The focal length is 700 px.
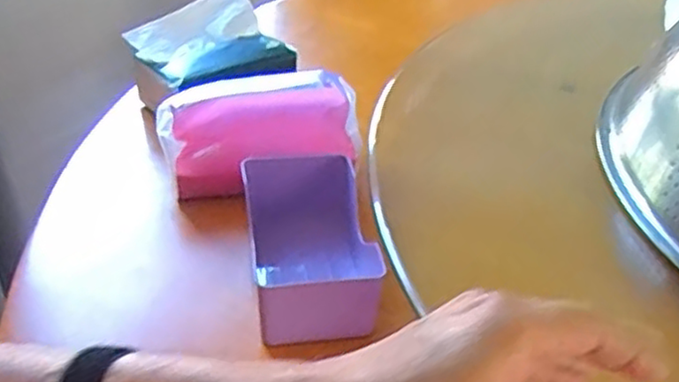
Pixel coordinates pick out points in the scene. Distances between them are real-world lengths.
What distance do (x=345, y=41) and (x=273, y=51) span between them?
0.175m

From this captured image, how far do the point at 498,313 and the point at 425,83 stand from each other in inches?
18.90

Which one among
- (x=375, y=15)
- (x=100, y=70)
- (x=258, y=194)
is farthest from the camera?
(x=100, y=70)

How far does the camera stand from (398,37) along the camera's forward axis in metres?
0.929

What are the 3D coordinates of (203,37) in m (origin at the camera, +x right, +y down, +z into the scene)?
(-0.140, -0.158, 0.722)

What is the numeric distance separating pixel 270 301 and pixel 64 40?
121.6 centimetres

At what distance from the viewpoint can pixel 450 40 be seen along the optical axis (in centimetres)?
74.9

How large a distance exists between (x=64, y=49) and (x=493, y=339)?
1439 mm

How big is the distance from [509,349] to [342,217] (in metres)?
0.325

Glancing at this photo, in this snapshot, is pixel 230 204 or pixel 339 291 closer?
pixel 339 291

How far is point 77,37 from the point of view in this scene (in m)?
1.491

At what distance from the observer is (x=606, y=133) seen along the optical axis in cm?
66.7

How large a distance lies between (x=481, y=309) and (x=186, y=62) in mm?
501

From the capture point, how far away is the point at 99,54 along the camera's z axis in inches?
61.14

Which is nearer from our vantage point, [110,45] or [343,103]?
[343,103]

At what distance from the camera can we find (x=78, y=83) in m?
1.585

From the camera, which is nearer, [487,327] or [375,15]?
[487,327]

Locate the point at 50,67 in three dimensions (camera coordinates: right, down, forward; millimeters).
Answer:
(-624, -266, 1516)

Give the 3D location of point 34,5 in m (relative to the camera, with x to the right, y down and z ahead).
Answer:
(-0.593, -0.361, 1.367)

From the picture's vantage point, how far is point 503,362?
0.263m

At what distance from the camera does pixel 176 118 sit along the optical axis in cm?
59.4

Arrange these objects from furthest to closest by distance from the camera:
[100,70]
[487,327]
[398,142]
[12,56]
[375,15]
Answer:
[100,70] > [12,56] > [375,15] > [398,142] > [487,327]

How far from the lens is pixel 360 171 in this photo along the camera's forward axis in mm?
605
